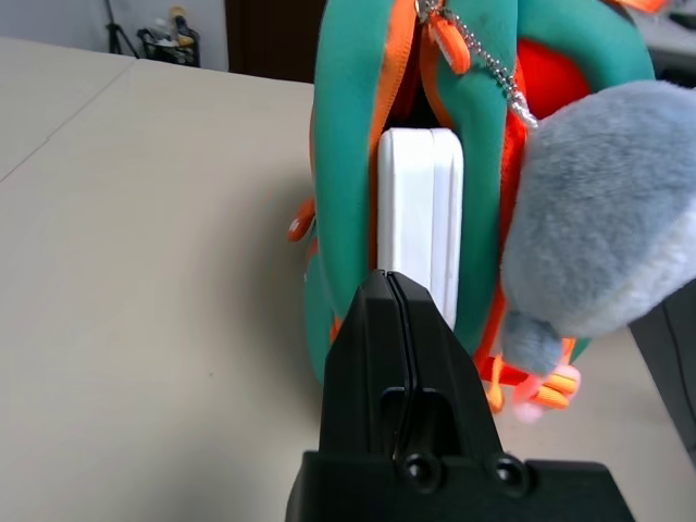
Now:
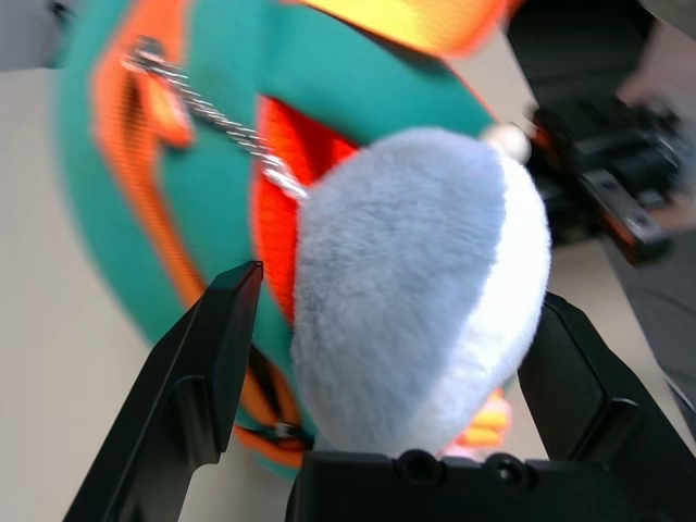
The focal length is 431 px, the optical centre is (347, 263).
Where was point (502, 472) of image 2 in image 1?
on the gripper
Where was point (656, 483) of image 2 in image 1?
on the gripper
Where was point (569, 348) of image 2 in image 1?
on the gripper
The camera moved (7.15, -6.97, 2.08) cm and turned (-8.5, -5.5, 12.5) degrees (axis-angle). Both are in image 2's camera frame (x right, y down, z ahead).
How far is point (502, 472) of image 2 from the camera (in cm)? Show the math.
Match in image 1: it moves with the camera, so can't triangulate
Depth by eye ≈ 6.2 cm
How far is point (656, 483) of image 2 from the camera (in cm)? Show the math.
Match in image 1: it moves with the camera, so can't triangulate
Depth by eye ≈ 7.0 cm
